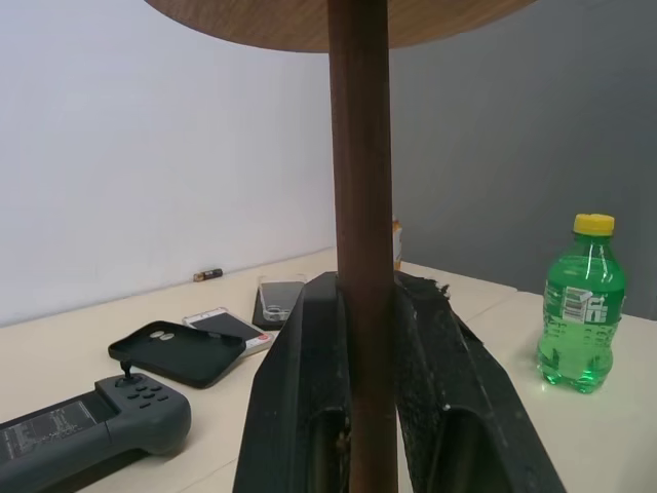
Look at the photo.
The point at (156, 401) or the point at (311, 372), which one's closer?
The point at (311, 372)
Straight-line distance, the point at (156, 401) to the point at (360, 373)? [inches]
10.7 in
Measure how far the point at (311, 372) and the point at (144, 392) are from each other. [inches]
12.0 in
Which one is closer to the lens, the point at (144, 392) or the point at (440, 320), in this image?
The point at (440, 320)
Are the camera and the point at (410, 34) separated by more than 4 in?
Yes
